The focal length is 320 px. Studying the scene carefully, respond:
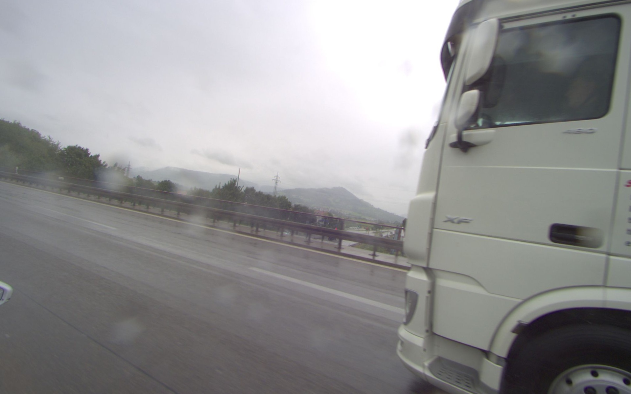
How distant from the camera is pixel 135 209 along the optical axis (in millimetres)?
17021

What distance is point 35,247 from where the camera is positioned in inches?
253

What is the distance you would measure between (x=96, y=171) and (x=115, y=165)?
3085 millimetres

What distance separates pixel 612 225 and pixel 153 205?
20.6 metres

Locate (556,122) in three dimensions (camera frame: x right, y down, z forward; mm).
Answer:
(1459, -485, 1971)

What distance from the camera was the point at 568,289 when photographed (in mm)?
2027

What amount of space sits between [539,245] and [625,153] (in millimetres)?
695

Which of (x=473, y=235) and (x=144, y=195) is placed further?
(x=144, y=195)

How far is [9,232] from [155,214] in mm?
8583

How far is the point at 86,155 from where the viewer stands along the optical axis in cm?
5947

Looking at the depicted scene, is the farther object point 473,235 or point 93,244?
point 93,244

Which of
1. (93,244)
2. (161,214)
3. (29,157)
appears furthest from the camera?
(29,157)

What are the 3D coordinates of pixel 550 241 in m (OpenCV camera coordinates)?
(1.51, 0.22, 2.09)

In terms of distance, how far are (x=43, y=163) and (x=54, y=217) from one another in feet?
154

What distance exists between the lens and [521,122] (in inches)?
86.6

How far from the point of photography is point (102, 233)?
914 centimetres

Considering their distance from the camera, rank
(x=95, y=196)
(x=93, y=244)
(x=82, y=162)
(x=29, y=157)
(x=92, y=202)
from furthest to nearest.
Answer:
(x=82, y=162) → (x=29, y=157) → (x=95, y=196) → (x=92, y=202) → (x=93, y=244)

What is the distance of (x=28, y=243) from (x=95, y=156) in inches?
2547

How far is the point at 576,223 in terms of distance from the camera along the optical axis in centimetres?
201

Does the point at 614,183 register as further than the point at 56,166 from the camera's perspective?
No

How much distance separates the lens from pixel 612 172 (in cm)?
197

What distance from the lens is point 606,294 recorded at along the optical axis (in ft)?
6.32

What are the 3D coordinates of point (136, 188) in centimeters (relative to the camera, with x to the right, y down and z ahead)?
(-1118, -103, 2013)
